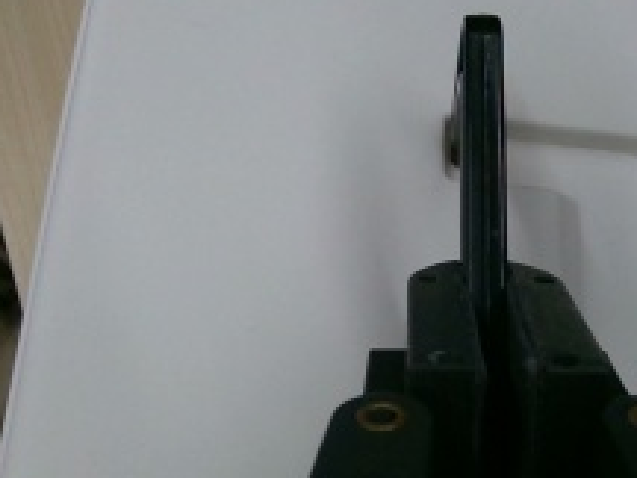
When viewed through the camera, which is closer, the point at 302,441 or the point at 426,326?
the point at 426,326

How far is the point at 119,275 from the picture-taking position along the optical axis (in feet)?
0.404

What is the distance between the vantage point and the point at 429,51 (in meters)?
0.160

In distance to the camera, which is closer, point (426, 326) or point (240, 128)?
point (426, 326)

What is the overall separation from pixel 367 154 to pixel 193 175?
3.7 cm

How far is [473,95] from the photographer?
4.03 inches

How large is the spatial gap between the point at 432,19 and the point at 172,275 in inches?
3.62

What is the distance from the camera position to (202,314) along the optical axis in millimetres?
121

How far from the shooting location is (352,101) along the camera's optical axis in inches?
5.90

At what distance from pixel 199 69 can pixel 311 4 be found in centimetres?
3.4

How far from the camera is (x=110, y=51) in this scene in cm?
14.7

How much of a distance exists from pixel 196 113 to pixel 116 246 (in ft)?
0.114

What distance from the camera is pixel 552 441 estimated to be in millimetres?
69

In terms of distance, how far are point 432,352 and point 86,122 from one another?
0.311 feet

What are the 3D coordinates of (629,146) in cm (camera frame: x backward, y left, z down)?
(-15.7, -8.0, -2.4)

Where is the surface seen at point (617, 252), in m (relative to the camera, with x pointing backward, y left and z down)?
(-0.151, -0.075, 0.003)

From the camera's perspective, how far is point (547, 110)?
15.6cm

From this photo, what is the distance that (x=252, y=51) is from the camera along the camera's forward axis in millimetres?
152

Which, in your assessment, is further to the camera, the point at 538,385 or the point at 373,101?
the point at 373,101

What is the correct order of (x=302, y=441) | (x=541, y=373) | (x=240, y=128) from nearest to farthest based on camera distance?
(x=541, y=373), (x=302, y=441), (x=240, y=128)

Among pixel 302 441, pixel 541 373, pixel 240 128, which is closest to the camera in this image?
pixel 541 373

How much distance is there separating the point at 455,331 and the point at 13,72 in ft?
1.288

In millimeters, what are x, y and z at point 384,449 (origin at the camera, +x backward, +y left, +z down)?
(-62, -7, 21)
